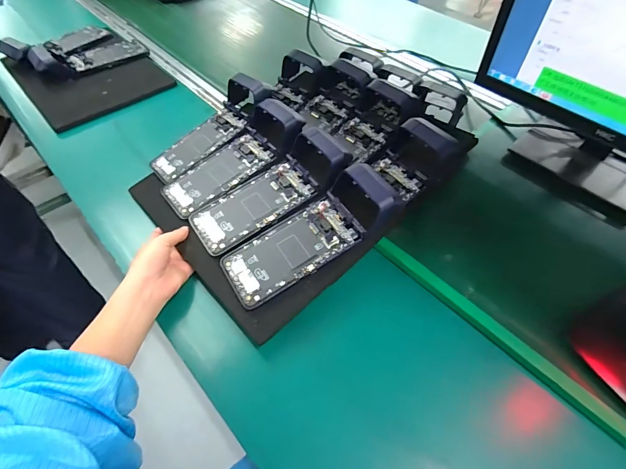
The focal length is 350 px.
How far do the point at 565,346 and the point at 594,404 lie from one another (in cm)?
6.0

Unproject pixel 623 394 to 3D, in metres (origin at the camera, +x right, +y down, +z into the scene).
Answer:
(0.330, 0.171, 0.369)

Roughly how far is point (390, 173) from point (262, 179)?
178mm

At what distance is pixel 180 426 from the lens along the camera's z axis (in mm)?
859

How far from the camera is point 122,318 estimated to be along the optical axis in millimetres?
374

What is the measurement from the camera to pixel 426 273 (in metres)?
0.46

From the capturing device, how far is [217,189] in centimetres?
48.7

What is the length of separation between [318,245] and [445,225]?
196 millimetres

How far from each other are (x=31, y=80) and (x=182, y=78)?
0.945 feet

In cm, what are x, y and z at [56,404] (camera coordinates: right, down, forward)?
(-22.4, 14.8, 30.3)

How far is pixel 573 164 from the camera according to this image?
1.980 ft

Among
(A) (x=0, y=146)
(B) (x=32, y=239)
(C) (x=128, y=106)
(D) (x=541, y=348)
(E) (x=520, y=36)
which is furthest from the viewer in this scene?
(A) (x=0, y=146)

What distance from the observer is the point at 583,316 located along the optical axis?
16.39 inches

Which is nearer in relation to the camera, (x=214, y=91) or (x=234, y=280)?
(x=234, y=280)

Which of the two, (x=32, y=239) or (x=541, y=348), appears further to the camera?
(x=32, y=239)

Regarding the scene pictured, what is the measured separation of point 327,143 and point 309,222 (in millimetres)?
110

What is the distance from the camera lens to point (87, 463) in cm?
26.1

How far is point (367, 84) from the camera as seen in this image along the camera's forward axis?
1.750 feet

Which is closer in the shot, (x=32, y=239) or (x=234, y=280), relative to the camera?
(x=234, y=280)

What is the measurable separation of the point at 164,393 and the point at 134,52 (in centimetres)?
81.2

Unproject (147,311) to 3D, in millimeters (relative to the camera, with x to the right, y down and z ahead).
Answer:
(-187, 87, 391)

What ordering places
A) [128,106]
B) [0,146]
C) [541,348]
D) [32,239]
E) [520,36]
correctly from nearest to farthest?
[541,348] < [520,36] < [128,106] < [32,239] < [0,146]

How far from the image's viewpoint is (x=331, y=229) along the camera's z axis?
0.43 meters
